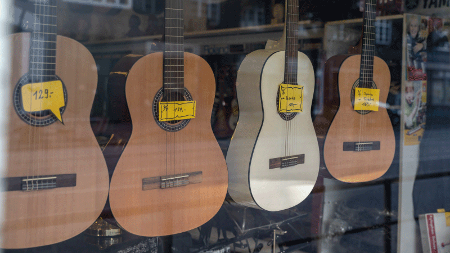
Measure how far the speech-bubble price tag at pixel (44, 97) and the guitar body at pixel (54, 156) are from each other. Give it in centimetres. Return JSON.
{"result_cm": 13.6}
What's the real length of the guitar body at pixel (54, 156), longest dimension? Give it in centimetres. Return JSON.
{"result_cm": 47.7}
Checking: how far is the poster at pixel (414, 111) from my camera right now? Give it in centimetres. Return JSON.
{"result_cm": 224.5}
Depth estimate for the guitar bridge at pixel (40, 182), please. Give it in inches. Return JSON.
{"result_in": 49.7}
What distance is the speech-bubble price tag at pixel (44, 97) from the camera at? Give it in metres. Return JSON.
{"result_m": 1.269}
